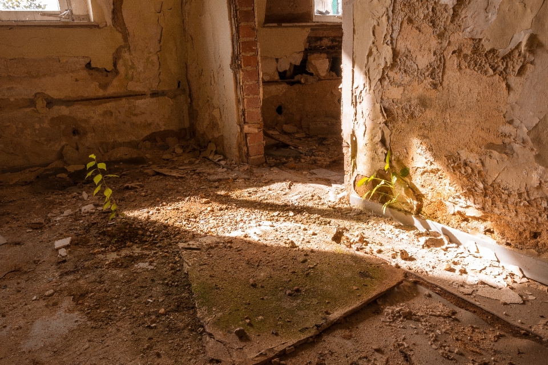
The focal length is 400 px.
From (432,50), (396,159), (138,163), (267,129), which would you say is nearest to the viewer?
(432,50)

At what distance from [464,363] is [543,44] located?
4.59 feet

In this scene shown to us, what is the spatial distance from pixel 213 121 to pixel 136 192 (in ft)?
4.26

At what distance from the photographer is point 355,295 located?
73.7 inches

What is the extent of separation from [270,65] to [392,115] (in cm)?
315

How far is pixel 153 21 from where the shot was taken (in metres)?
4.32

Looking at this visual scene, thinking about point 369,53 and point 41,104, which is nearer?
point 369,53

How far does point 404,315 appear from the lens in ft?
5.78

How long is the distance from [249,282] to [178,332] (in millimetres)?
435

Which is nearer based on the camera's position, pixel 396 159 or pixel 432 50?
pixel 432 50

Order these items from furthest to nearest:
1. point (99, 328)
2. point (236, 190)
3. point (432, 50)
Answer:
1. point (236, 190)
2. point (432, 50)
3. point (99, 328)

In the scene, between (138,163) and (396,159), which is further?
(138,163)

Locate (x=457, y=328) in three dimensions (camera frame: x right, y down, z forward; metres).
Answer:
(0.78, 0.62, 1.69)

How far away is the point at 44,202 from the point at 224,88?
196cm

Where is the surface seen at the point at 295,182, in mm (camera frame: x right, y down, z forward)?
(194, -3, 3588)

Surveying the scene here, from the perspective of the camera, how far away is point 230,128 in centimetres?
412

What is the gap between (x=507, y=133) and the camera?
1.96 m

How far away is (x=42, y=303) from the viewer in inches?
77.3

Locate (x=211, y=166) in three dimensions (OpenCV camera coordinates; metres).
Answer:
(-0.66, -0.17, 4.19)

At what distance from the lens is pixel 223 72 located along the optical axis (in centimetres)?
397

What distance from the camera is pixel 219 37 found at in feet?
12.7

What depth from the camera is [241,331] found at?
163 cm

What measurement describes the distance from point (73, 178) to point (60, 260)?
1.86 meters
